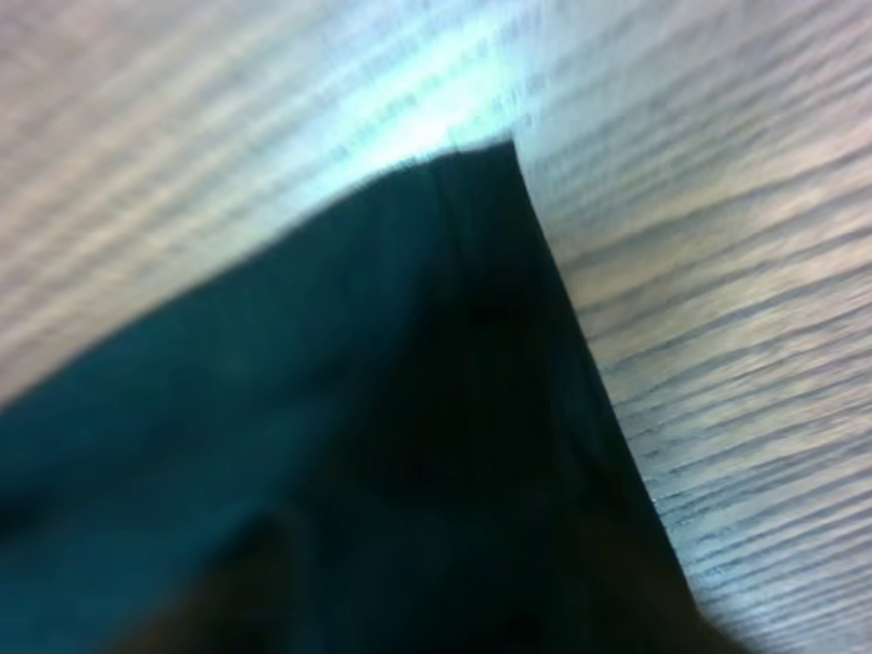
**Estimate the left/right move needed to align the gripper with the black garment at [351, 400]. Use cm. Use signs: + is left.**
2.1

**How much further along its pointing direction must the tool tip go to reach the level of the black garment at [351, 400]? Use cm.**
6.1

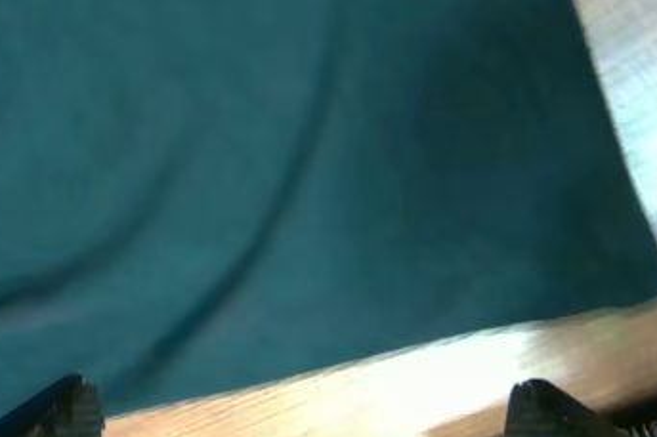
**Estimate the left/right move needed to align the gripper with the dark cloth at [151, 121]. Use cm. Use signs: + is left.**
6.1

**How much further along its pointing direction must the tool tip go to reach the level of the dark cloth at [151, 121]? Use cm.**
16.5

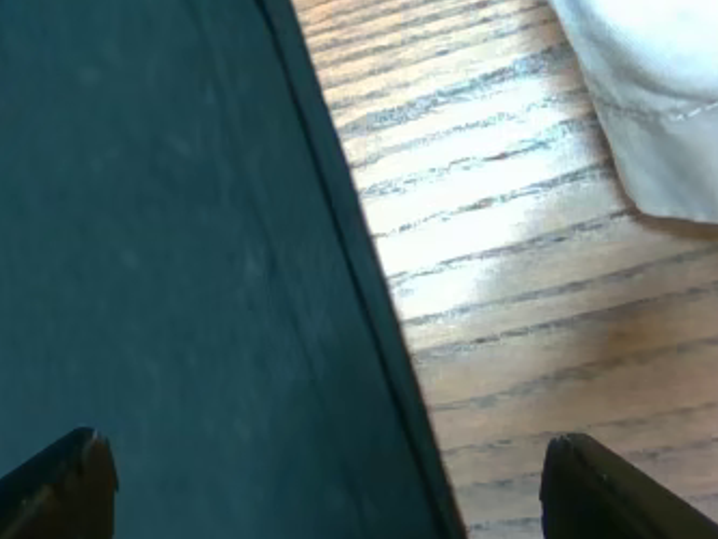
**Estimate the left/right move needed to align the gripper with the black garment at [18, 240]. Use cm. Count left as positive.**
8.5

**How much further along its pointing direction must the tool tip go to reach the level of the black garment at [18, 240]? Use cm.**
10.0

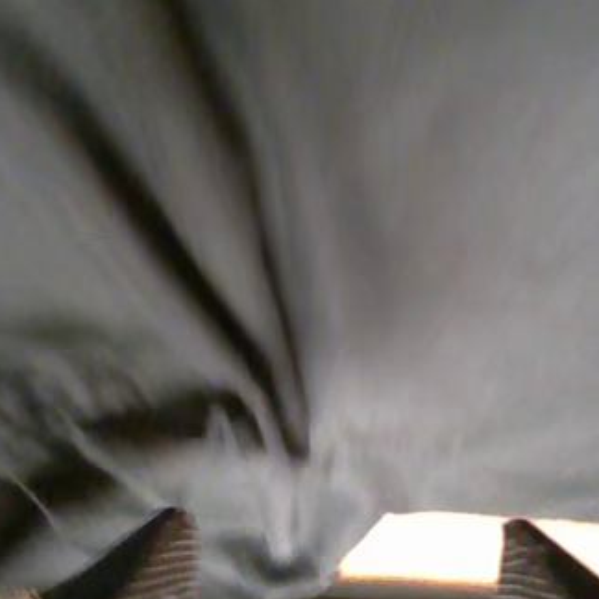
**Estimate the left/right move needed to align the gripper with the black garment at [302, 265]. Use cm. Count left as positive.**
1.3

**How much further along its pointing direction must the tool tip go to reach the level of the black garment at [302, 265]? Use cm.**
9.2

